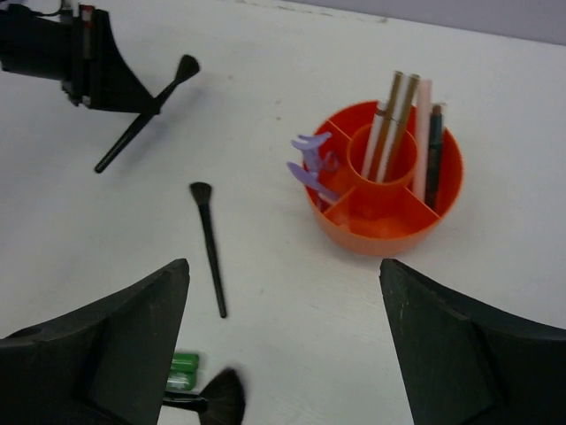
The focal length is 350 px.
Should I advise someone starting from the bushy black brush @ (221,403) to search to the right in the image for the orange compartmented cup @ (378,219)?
yes
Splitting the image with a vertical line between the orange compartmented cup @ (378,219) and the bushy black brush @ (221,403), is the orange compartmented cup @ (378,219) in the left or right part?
right
